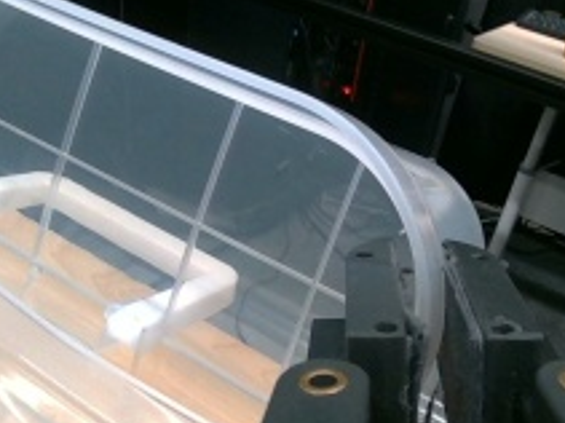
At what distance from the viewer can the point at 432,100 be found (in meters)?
1.633

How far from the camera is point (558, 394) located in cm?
6.2

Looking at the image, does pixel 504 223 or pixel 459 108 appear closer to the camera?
pixel 504 223

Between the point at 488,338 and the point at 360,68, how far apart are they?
192.3cm

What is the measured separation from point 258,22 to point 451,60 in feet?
2.171

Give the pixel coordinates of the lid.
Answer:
(135, 113)

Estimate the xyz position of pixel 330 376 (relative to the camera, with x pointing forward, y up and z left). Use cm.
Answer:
(7.0, -2.0, -0.6)

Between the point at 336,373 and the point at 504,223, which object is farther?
the point at 504,223

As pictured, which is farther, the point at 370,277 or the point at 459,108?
the point at 459,108

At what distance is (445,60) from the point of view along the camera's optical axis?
3.047 ft

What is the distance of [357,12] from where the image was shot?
41.10 inches

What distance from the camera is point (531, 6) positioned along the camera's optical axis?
4.404 ft

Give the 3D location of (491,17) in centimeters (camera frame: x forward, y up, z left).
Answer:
(141.6, 48.4, -52.0)

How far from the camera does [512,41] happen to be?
1049mm

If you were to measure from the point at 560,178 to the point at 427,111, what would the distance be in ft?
1.411

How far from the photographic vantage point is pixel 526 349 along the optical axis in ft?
0.235

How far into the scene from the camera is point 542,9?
1.332 metres
